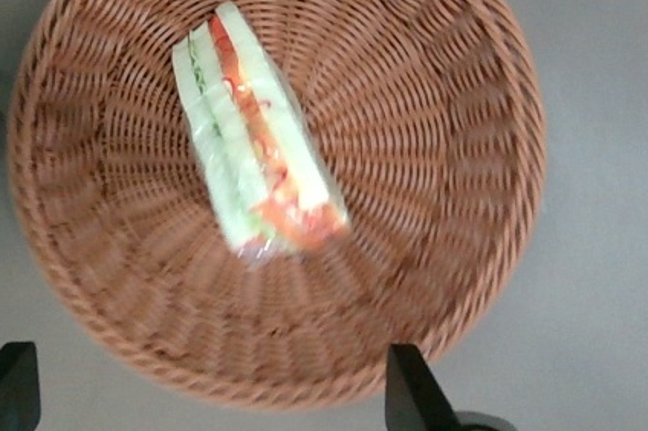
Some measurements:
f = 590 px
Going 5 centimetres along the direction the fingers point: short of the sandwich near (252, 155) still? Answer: yep
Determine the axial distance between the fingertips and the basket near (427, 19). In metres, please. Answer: About 0.195 metres.
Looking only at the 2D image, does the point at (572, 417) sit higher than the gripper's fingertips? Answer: Nope.
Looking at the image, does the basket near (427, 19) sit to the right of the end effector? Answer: yep
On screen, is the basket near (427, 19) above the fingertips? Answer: Yep.
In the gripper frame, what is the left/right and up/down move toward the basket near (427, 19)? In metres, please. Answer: Right by 0.108 metres; up by 0.104 metres.
